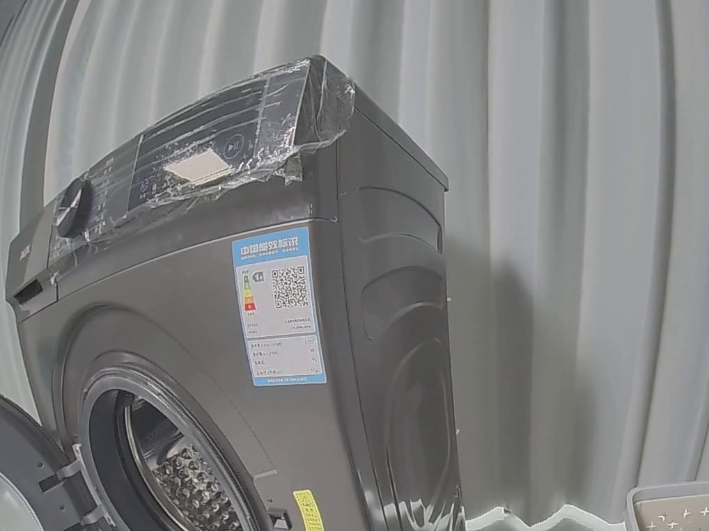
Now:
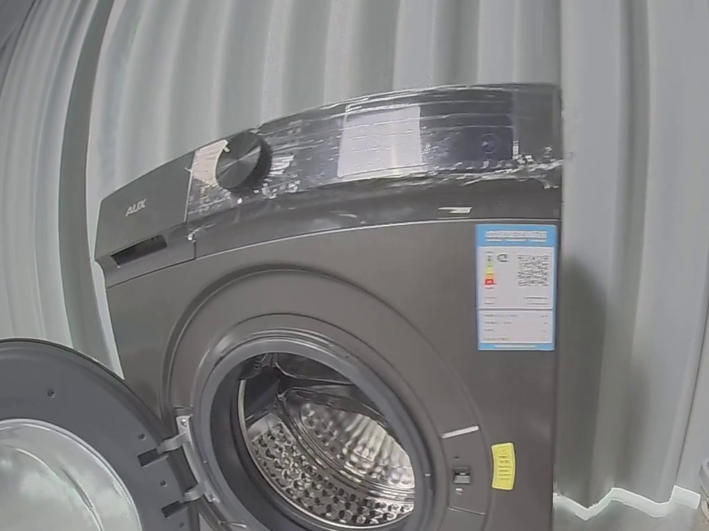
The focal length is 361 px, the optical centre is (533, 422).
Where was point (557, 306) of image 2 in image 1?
[320, 328]
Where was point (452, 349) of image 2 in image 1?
[233, 385]
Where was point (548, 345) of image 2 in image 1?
[320, 375]
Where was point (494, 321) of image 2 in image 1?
[262, 352]
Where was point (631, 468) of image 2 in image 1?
[581, 484]
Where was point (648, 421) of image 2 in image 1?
[595, 435]
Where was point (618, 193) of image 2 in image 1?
[544, 181]
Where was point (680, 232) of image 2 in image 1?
[622, 222]
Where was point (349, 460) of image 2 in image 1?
hidden
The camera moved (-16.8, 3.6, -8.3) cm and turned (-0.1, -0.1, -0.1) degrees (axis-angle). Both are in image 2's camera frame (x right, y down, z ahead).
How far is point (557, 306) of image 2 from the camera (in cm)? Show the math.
Match in image 1: (320, 328)
Lens distortion: too large to triangulate
Depth by eye ~ 30.6 cm
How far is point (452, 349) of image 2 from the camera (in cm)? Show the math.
Match in image 1: (233, 385)
Lens distortion: too large to triangulate
Depth by eye ~ 32.1 cm
